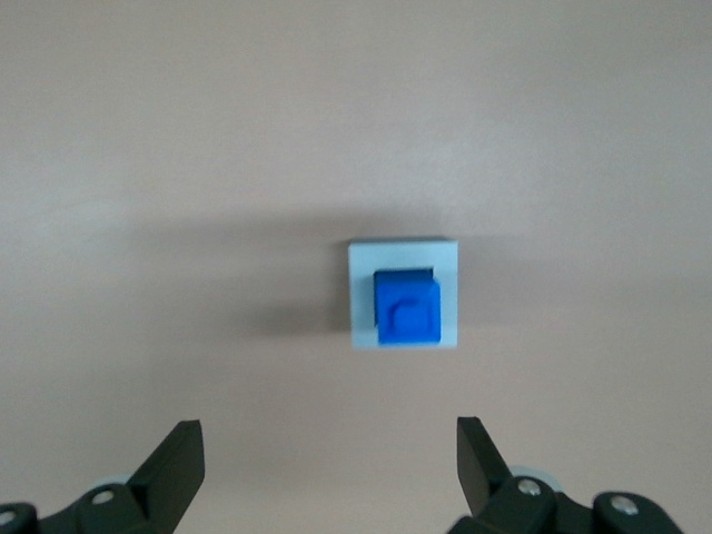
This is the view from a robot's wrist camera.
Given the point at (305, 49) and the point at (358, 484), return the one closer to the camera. Pretty sure it's the point at (305, 49).
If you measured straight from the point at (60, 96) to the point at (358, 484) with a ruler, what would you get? Straight line: 51.3 cm.
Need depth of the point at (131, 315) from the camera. Around 45.6 cm.
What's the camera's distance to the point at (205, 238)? About 44.1 cm.
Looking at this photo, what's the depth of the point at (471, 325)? The point at (471, 325) sits about 44.7 cm away.
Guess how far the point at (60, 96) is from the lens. Depth: 42.4 cm.
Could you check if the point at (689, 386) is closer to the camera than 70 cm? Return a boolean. True
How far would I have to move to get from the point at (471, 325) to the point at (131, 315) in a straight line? Approximately 36.0 cm.
